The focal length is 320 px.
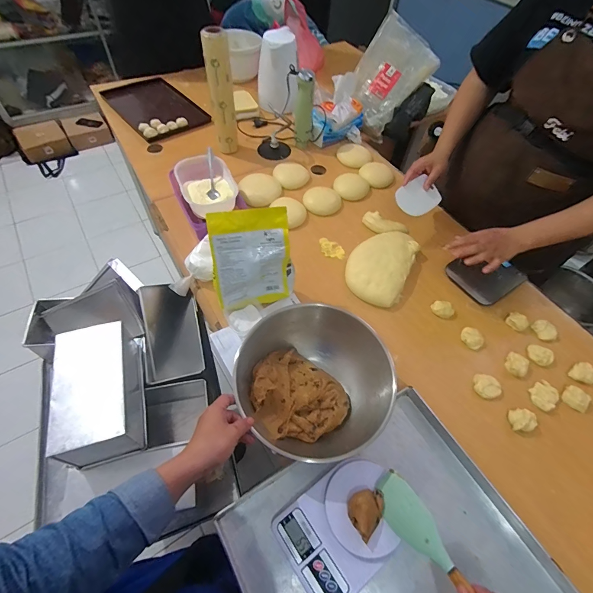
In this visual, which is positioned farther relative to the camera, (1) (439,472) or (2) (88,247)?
(2) (88,247)

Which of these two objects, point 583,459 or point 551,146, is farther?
point 551,146

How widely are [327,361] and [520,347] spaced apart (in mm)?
429

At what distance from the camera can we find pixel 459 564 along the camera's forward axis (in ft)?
1.608

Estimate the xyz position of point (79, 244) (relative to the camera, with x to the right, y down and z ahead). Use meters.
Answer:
(-1.165, -0.278, 1.746)

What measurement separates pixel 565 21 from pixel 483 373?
26.73 inches

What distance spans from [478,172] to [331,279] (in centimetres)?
42.8

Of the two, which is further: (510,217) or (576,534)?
(510,217)

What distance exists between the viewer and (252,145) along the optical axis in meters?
1.071

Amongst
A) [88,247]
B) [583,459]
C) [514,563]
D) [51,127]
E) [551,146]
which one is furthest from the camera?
[51,127]

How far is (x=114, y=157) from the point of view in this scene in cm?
215.8

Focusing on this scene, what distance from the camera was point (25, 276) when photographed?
1.595 m

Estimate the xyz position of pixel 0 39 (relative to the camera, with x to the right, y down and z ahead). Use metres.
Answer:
(-1.741, -1.514, 1.910)

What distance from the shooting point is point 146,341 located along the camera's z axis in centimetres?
80.5

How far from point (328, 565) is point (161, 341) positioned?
635mm

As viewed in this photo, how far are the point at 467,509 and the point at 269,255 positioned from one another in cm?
55.8

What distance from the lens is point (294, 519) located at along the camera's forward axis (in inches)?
19.77

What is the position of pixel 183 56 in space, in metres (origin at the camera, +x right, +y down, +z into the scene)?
(-0.555, -1.179, 1.598)

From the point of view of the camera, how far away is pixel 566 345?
2.320 feet

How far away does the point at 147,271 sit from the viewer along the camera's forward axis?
1713mm

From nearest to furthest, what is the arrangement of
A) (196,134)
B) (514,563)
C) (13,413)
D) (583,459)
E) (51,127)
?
(514,563) < (583,459) < (196,134) < (13,413) < (51,127)

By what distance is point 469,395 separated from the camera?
25.39 inches

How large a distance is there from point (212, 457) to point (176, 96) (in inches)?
52.72
